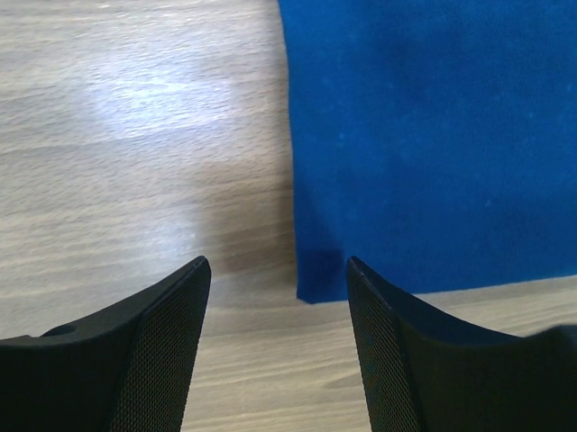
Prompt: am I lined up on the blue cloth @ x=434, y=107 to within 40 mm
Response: no

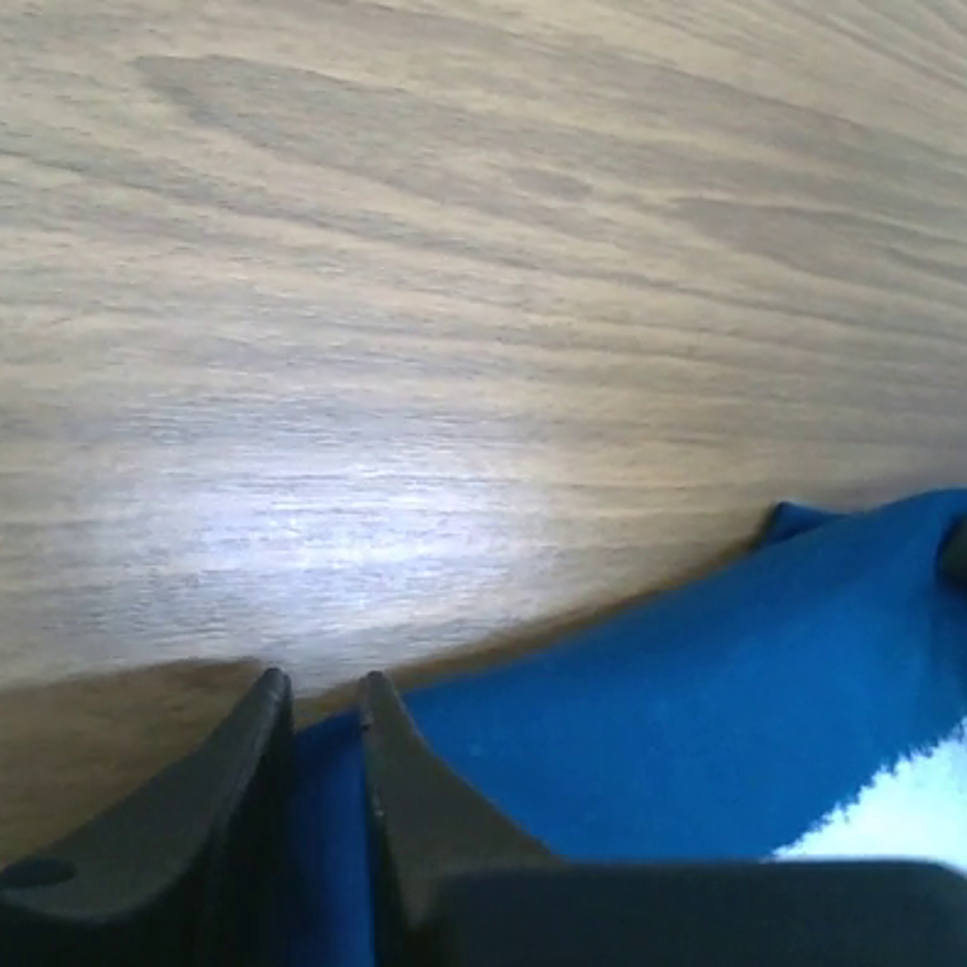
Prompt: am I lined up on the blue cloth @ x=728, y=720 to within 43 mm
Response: no

